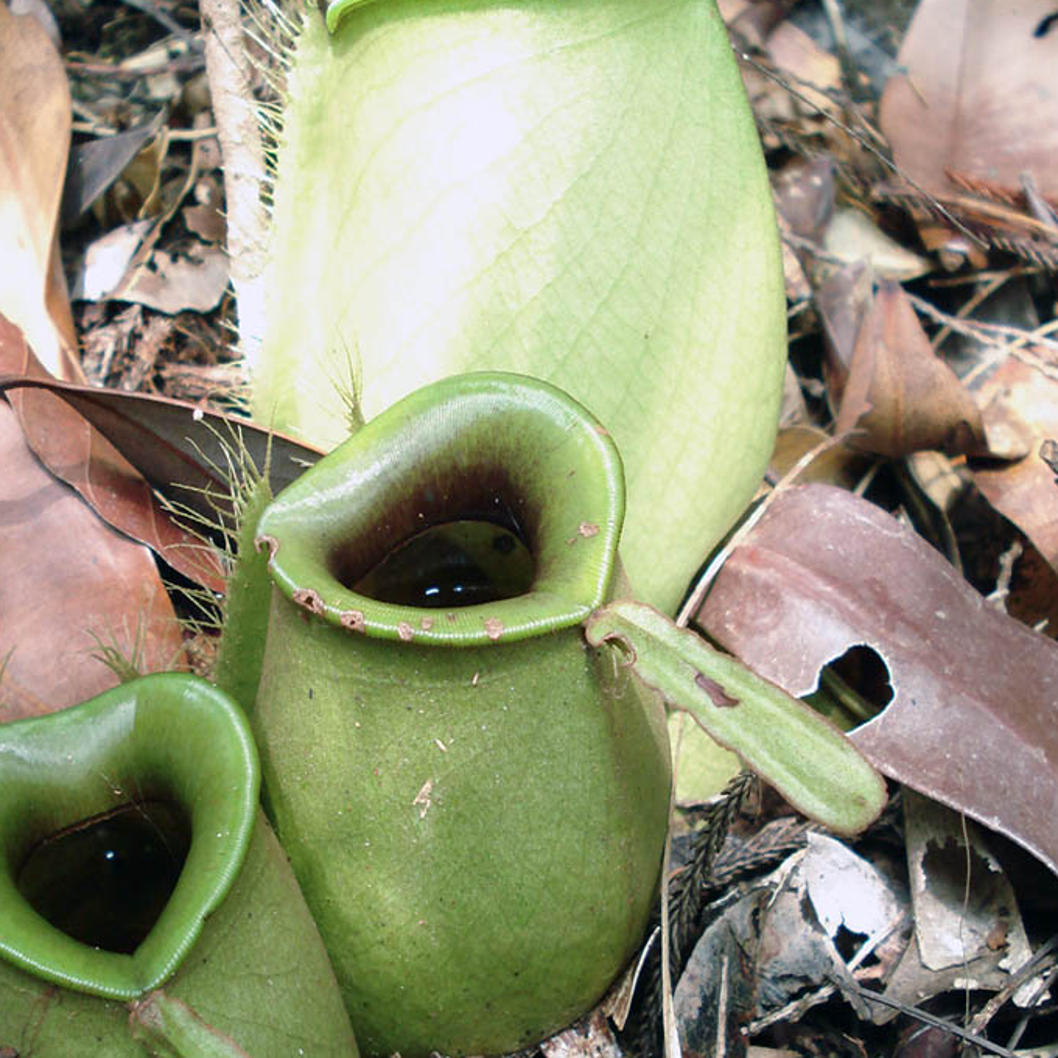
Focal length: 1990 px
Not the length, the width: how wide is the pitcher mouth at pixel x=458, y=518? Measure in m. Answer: Approximately 0.04 meters.
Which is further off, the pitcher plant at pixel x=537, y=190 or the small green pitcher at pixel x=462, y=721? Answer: The pitcher plant.
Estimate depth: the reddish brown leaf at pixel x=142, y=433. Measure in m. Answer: Approximately 0.24 meters.
